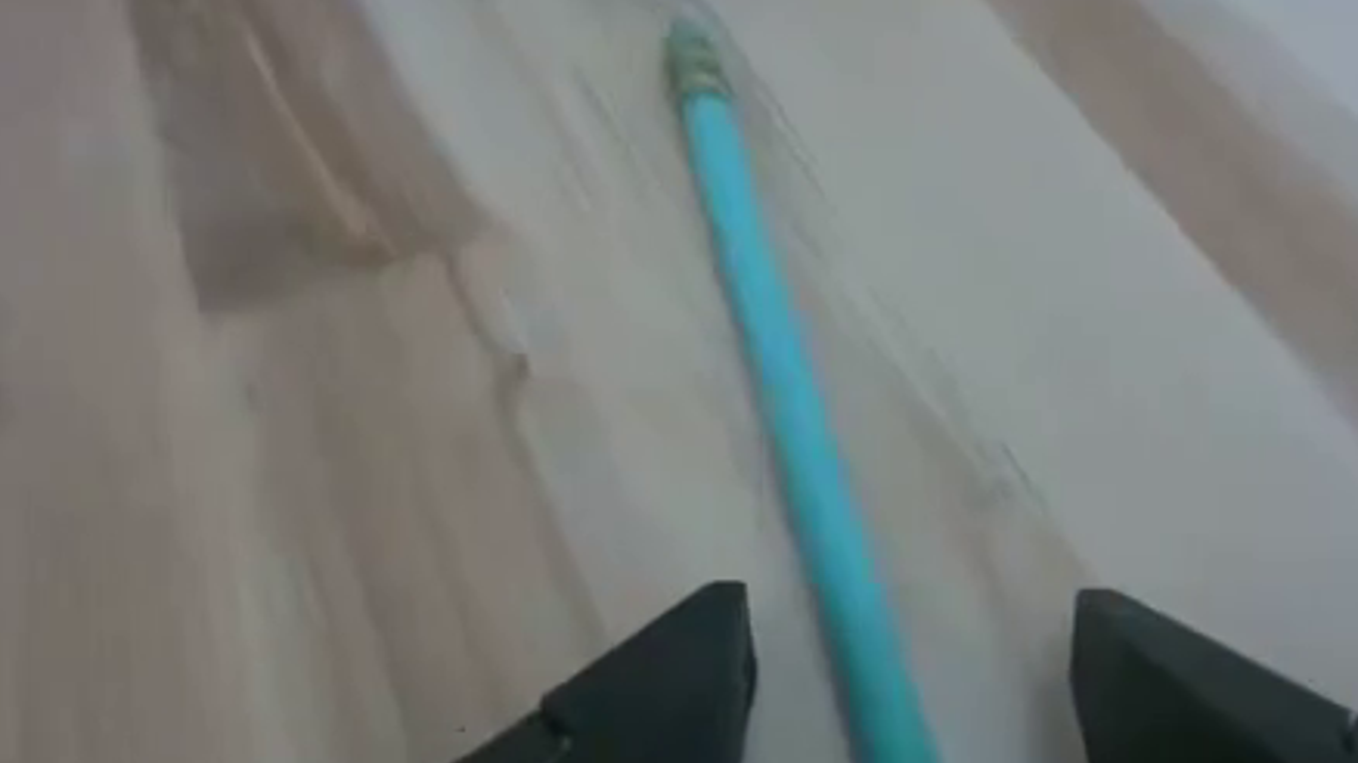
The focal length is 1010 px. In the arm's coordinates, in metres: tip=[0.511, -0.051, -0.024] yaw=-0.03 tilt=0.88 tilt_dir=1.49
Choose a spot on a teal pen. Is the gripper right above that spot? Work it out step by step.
Teal pen: pixel (810, 479)
Going straight down, the gripper lands at: (913, 622)
Gap right in the picture ≈ -0.011 m
Gap up in the picture ≈ 0.015 m
Picture right, in the arm's axes = (cos(yaw), sin(yaw)) = (cos(-0.03), sin(-0.03)) = (1.000, -0.030)
Picture up, in the arm's axes = (-sin(yaw), cos(yaw)) = (0.030, 1.000)
Move = gap right · picture right + gap up · picture up = -0.011 · (1.000, -0.030) + 0.015 · (0.030, 1.000) = (-0.011, 0.015) m
Target = tip + move = (0.511, -0.051) + (-0.011, 0.015) = (0.500, -0.036) m
Distance to move = √((-0.011)² + 0.015²) = 0.019 m
Lined up (within 0.02 m)? 0.019 < 0.02, so yes
